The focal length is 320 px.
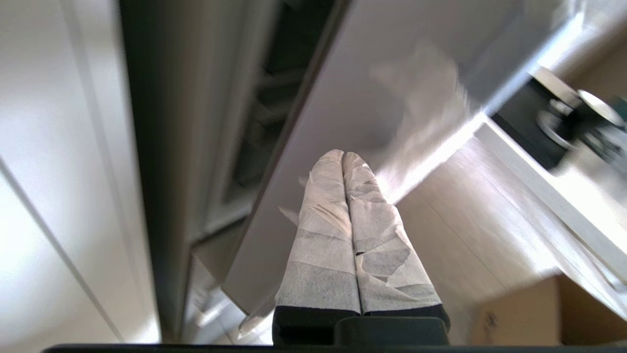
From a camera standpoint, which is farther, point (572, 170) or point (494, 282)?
point (494, 282)

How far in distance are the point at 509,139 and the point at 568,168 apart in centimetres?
18.5

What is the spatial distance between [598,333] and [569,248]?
72.5cm

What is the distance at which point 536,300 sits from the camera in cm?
113.7

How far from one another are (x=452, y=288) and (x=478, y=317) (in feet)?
0.50

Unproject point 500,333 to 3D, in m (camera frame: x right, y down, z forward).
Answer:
(0.706, 0.573, 1.197)

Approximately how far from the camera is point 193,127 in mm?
304

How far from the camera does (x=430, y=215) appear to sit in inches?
65.19

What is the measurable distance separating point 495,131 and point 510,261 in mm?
1292

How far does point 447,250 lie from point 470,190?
1.541 ft

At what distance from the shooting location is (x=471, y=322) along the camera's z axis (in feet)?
4.52

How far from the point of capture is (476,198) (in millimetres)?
1827

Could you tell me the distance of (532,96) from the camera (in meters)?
0.83

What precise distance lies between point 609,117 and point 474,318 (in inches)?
40.47

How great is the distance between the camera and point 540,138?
715 mm

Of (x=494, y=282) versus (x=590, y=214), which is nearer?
(x=590, y=214)

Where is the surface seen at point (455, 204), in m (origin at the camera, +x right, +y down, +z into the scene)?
(0.779, 0.124, 1.754)

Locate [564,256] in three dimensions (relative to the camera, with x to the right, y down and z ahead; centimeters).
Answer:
(141.2, 41.9, 177.9)

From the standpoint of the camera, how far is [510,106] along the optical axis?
763 mm

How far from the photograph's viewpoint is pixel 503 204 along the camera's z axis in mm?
1863

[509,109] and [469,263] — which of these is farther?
[469,263]
